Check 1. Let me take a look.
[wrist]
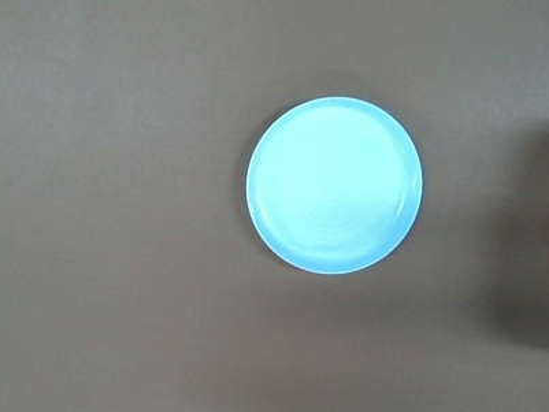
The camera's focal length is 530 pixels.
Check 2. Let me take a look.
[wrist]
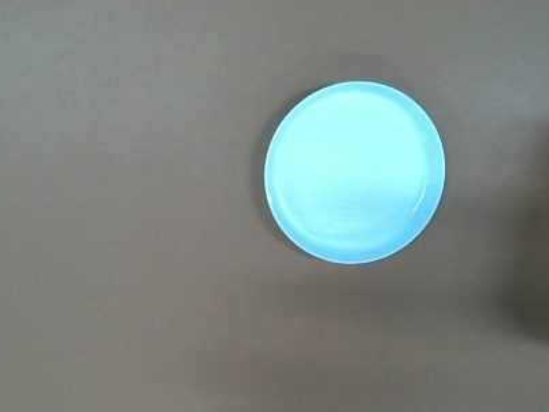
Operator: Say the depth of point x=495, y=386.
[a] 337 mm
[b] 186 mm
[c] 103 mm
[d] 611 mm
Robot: [d] 611 mm
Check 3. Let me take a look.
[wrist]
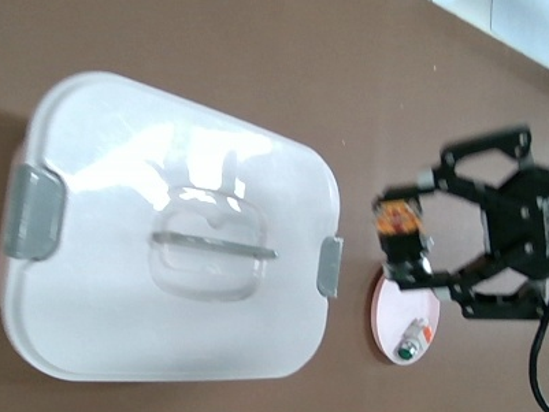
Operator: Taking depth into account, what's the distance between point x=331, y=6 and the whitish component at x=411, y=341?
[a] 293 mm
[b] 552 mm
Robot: [b] 552 mm
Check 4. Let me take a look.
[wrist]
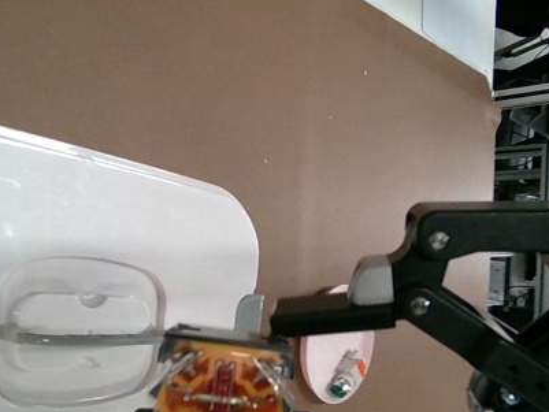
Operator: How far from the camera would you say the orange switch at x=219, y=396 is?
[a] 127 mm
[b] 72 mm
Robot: [a] 127 mm
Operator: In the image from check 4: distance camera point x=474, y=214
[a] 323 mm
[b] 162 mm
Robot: [b] 162 mm
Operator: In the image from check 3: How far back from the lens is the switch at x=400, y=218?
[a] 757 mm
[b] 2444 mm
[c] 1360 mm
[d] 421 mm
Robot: [d] 421 mm
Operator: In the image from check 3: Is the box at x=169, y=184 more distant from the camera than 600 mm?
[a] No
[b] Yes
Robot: [a] No
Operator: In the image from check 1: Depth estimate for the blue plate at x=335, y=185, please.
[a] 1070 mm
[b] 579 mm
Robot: [b] 579 mm
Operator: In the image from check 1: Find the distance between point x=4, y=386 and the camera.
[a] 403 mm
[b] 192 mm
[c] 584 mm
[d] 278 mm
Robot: [c] 584 mm
